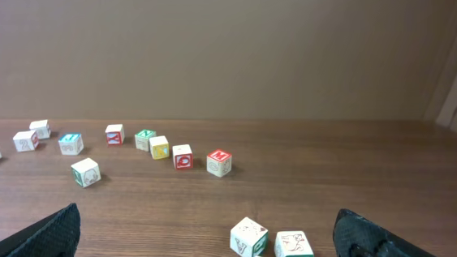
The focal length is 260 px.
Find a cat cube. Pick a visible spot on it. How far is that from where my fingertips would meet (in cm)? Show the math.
Where the fingertips would meet: pixel (206, 221), depth ≈ 9.5 cm
Cat cube: pixel (247, 243), depth ≈ 28.1 cm
Ahead = object depth − fingertip depth = 28.1 − 9.5 = 18.6 cm
Right of the fingertips ≈ 4.4 cm
Down from the fingertips ≈ 9.2 cm
Distance = √(ahead² + right² + down²) = √(18.6² + 4.4² + 9.2²) = 21.2 cm
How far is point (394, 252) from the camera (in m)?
0.07
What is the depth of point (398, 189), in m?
0.40
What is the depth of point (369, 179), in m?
0.42
